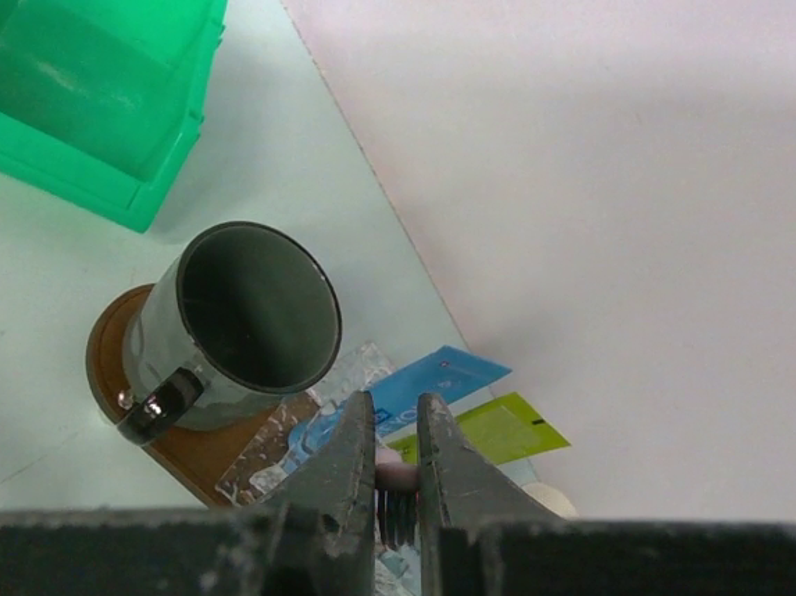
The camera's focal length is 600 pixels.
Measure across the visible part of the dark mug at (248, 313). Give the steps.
Physical size: about 11.4 cm
Opposite edges: (124, 369), (327, 279)
Size in the image = sqrt((327 - 124)^2 + (369 - 279)^2) = 222 px
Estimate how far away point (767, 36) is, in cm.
38.8
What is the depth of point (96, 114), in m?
0.394
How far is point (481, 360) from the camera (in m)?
0.274
